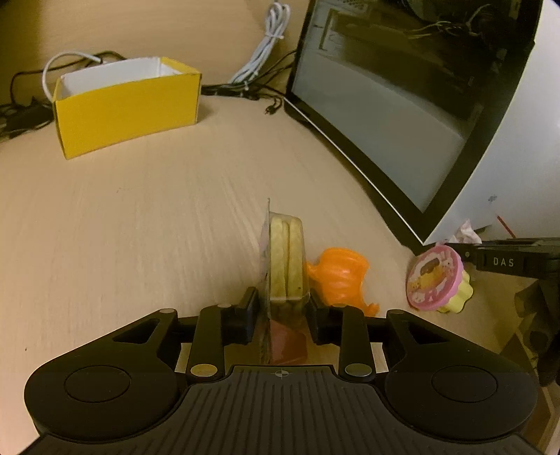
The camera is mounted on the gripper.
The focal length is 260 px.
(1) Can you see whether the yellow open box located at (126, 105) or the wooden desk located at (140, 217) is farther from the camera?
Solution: yellow open box
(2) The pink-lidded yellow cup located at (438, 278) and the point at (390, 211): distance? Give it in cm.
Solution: 10.7
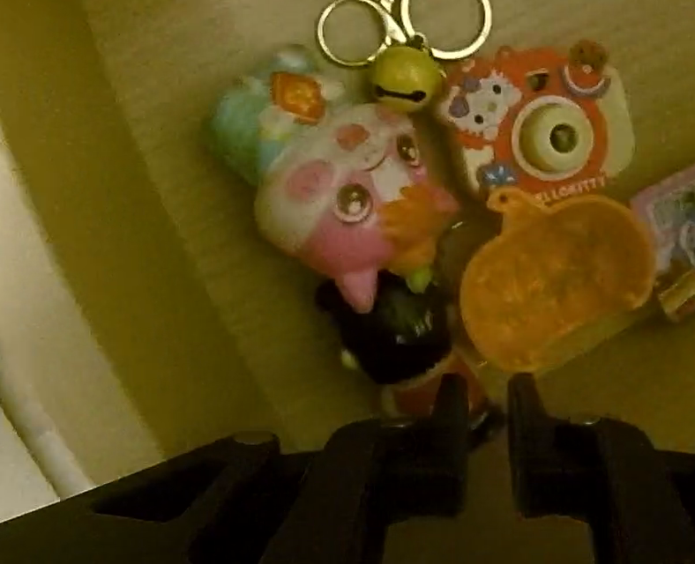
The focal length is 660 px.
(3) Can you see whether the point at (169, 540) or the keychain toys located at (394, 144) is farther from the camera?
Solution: keychain toys located at (394, 144)
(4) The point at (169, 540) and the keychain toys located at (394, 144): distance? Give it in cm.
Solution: 12.8
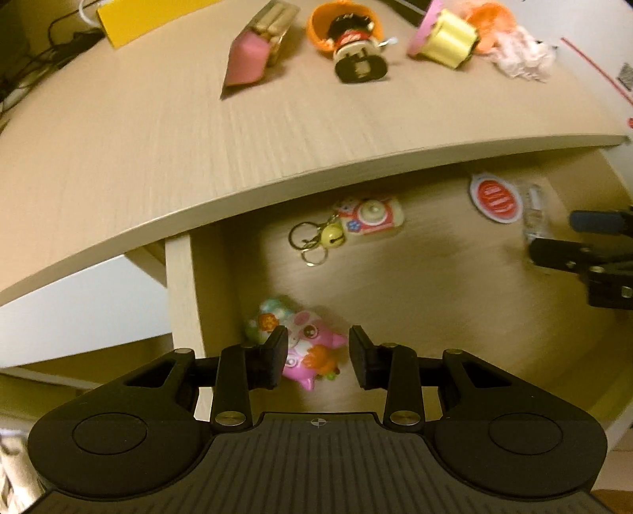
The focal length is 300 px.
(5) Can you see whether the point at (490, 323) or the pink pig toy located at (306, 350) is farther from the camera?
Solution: point at (490, 323)
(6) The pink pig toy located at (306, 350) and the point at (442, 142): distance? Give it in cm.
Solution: 14.7
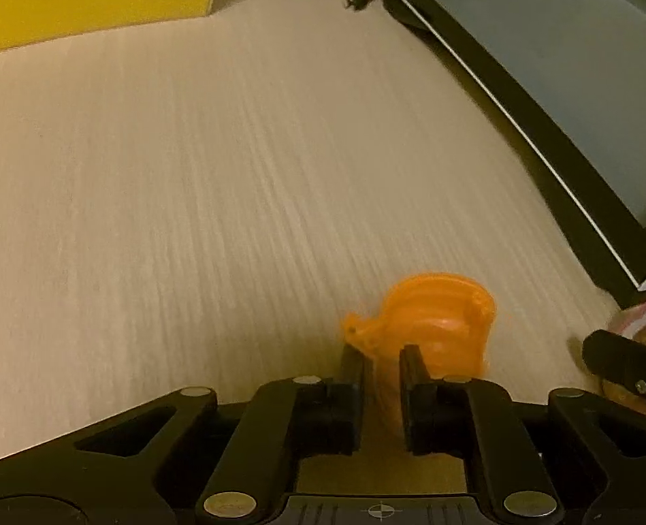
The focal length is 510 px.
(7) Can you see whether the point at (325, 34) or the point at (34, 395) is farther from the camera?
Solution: point at (325, 34)
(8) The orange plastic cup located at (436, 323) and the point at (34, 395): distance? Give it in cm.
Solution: 12.8
